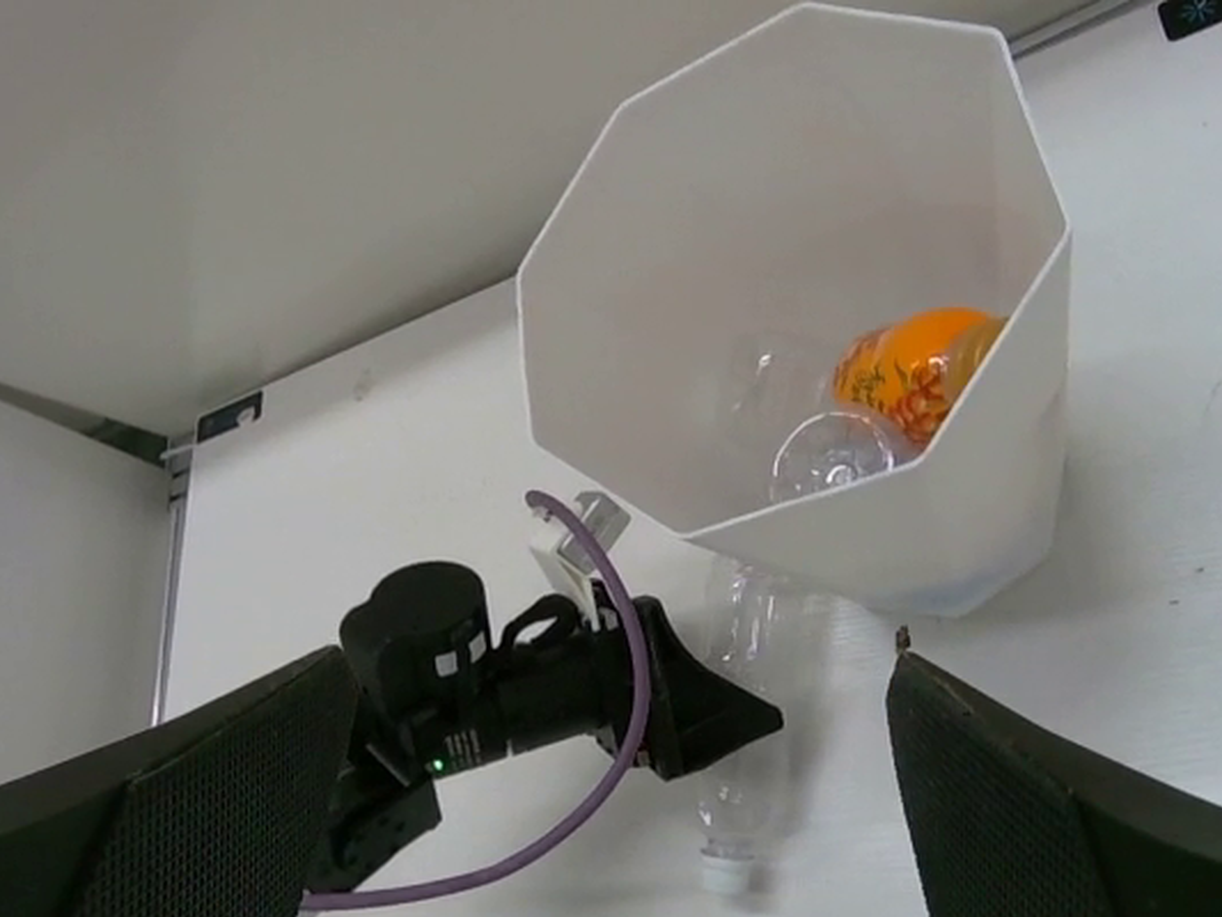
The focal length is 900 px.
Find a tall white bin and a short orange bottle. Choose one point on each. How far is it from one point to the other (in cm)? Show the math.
Tall white bin: pixel (611, 342), depth ~ 42.2 cm
Short orange bottle: pixel (922, 367), depth ~ 38.5 cm
Offset in the image plane ~ 13.7 cm
Depth offset = 42.2 - 38.5 = 3.7 cm
Distance = sqrt(offset in the image plane**2 + depth offset**2) = sqrt(13.7**2 + 3.7**2) = 14.2 cm
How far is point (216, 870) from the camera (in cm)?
10.4
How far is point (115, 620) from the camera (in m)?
0.986
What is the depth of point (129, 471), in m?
1.040
